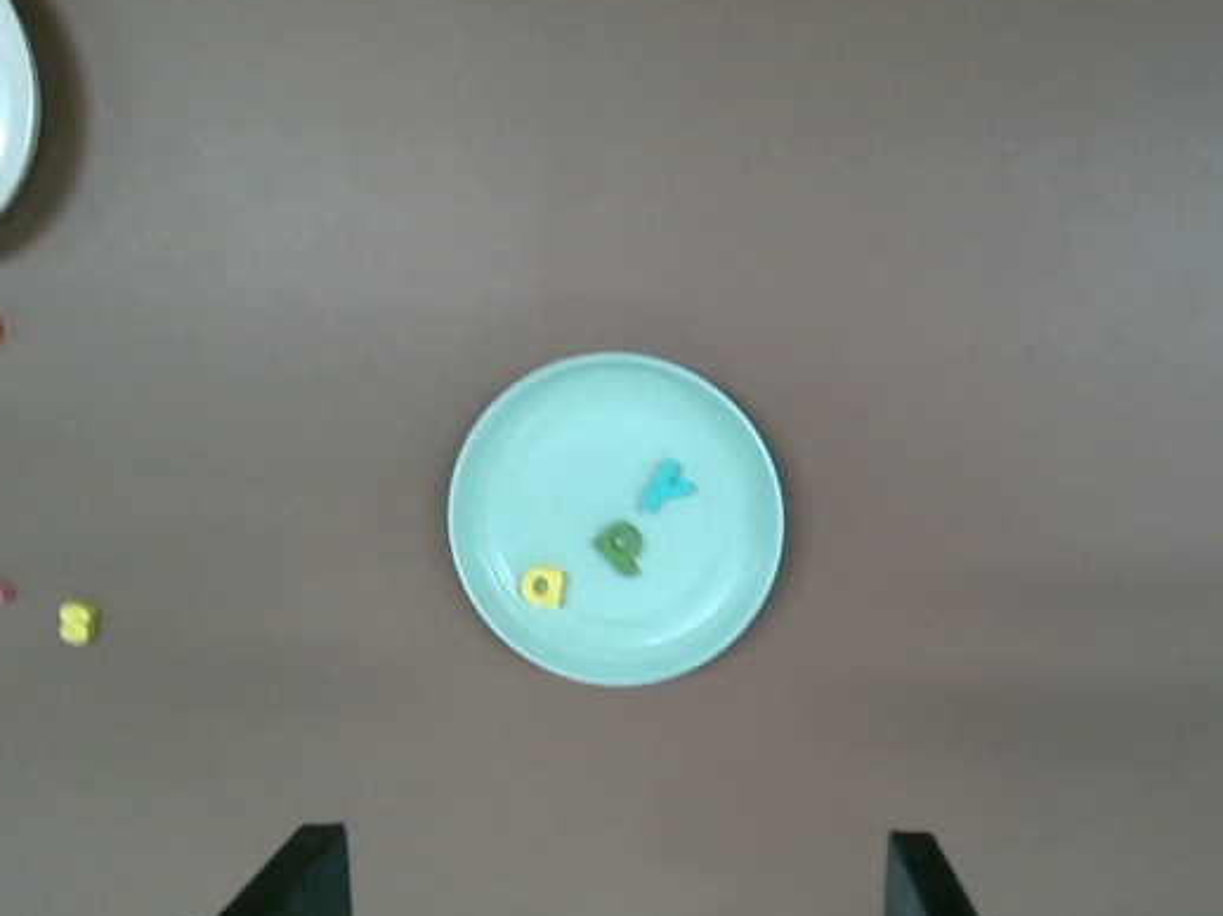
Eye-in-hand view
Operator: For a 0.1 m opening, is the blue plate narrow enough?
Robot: No.
